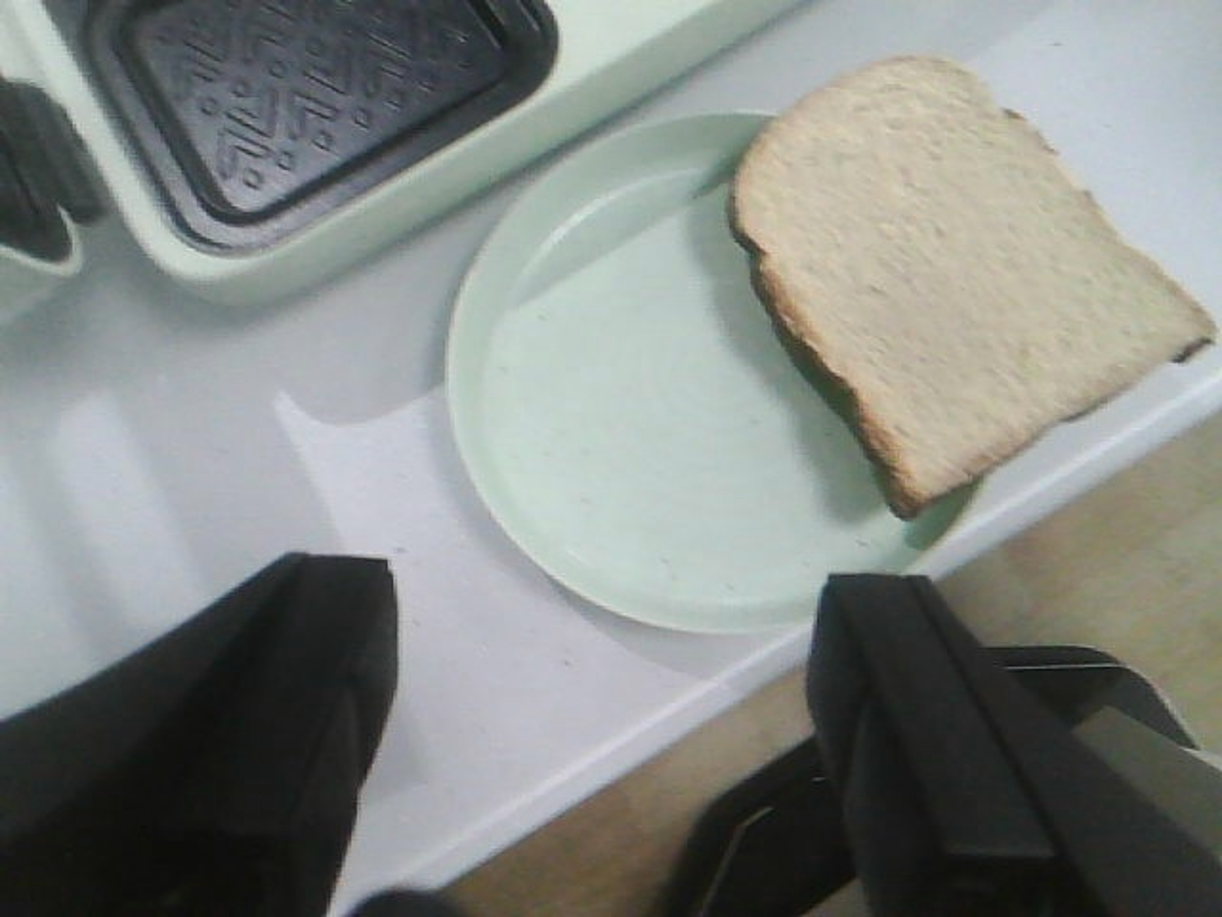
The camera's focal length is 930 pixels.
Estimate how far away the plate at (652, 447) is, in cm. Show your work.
Physical span ~ 17.4 cm
Opposite edges: (552, 171), (789, 623)
Span in the image = sqrt((789 - 552)**2 + (623 - 171)**2) = 510 px
Depth = focal length * physical span / span in the image = 930 * 17.4 / 510 = 31.7 cm
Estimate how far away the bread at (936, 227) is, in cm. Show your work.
Physical span ~ 13.1 cm
Opposite edges: (845, 79), (1056, 421)
Span in the image = sqrt((1056 - 845)**2 + (421 - 79)**2) = 402 px
Depth = focal length * physical span / span in the image = 930 * 13.1 / 402 = 30.3 cm
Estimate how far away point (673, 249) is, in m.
0.339
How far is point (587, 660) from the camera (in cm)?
30.4
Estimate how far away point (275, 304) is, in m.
0.344
